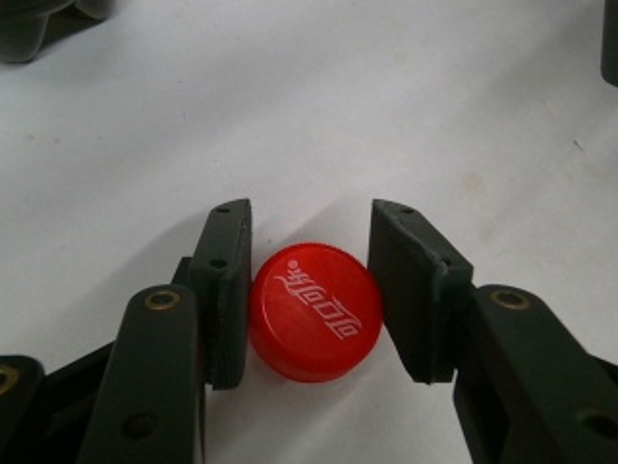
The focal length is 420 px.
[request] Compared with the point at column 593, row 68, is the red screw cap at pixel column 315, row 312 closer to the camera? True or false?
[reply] true
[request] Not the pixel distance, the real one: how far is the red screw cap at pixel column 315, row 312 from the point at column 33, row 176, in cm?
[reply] 7.8 cm
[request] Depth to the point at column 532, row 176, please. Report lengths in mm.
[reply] 147 mm
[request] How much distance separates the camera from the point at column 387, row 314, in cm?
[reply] 9.4 cm
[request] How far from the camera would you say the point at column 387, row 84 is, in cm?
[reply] 14.0 cm
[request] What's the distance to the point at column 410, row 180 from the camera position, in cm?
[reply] 13.3 cm
